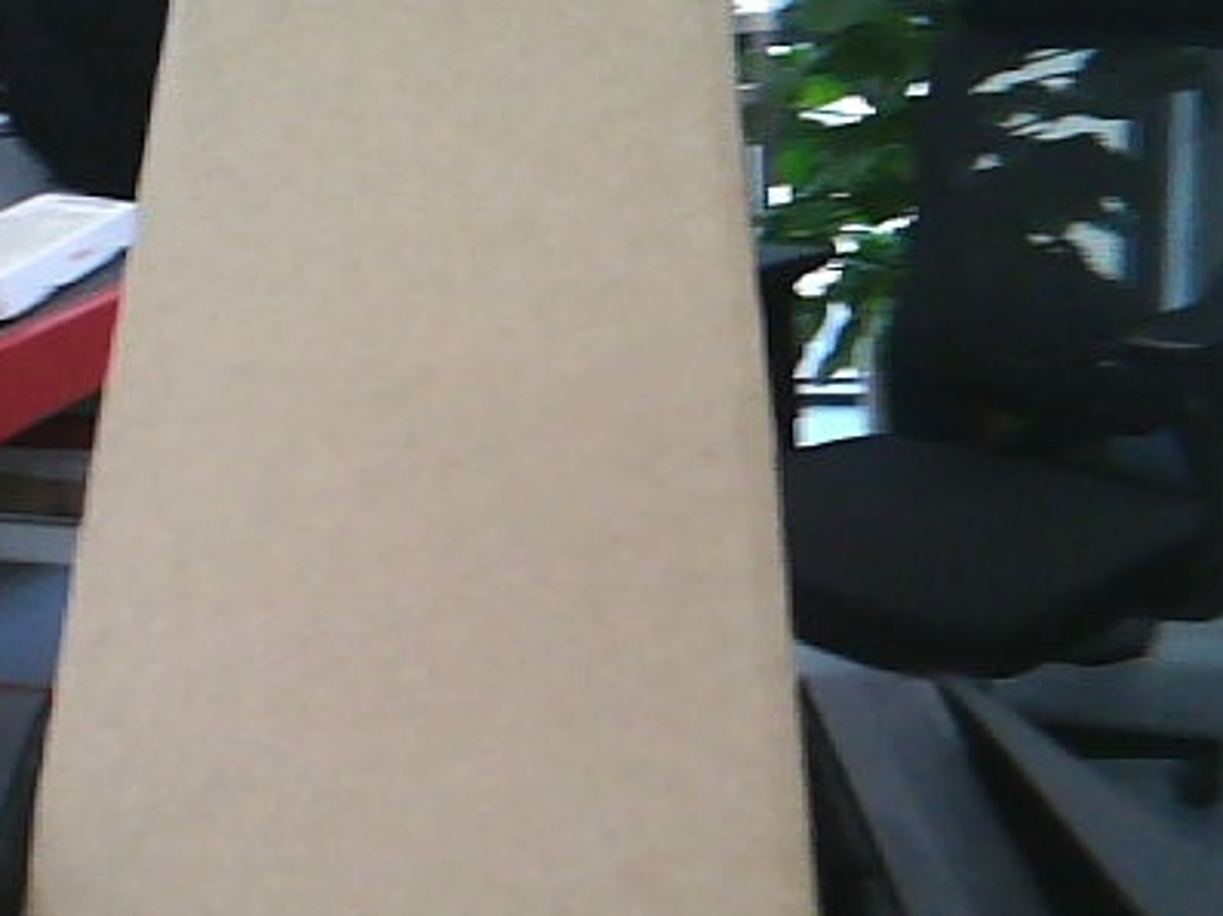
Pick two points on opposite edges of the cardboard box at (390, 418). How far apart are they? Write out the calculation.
Actual size ~ 4.3 cm
Endpoints: (102, 418), (769, 418)
Size in the image = 769 - 102 = 667 px
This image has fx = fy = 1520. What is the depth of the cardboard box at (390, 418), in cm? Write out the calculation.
Depth = focal length * actual size / size in the image = 1520 * 4.3 / 667 = 9.8 cm
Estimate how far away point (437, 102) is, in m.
0.102
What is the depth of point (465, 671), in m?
0.090
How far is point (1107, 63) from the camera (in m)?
1.898
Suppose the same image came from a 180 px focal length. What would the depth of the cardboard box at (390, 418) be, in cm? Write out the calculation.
Depth = focal length * actual size / size in the image = 180 * 4.3 / 667 = 1.2 cm
